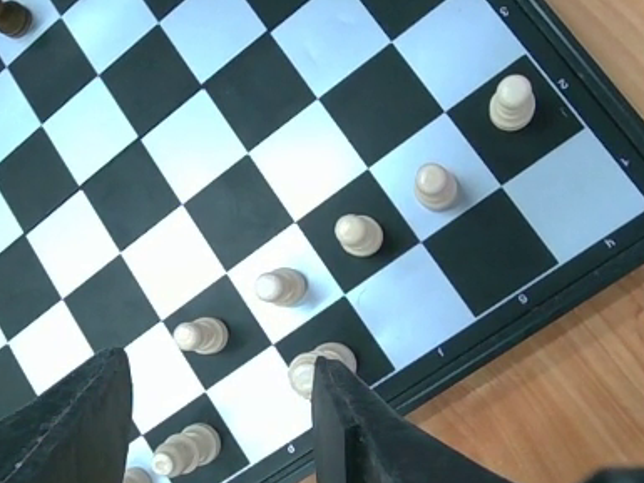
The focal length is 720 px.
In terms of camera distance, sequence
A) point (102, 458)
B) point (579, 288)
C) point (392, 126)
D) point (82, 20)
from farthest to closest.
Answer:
point (82, 20) > point (392, 126) > point (579, 288) > point (102, 458)

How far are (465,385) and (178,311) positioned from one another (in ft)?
0.399

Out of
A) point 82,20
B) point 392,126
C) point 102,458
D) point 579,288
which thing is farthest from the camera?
point 82,20

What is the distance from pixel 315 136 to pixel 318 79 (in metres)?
0.023

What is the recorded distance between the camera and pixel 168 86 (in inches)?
12.15

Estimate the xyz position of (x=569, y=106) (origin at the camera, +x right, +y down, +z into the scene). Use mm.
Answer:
(89, -49, 274)

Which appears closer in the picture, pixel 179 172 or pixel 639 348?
pixel 639 348

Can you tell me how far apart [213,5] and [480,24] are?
11.0cm

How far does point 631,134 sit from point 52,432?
0.233m

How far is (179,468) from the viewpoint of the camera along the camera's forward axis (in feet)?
0.839

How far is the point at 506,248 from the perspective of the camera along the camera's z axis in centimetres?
27.3

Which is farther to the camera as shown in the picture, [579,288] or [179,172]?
[179,172]

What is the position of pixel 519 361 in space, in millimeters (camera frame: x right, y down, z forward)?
(77, 48, 289)

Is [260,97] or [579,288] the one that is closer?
[579,288]

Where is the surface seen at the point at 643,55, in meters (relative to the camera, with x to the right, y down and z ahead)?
(0.120, -0.070, 0.289)

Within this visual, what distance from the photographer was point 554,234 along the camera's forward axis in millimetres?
270

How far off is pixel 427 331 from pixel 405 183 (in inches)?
2.27

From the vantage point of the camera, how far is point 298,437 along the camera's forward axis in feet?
0.934

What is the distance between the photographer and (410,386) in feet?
0.904

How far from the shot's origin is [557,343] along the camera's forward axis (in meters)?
0.286

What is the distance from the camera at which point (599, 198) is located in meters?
0.268

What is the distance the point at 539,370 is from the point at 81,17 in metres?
0.248

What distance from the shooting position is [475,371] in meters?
0.292
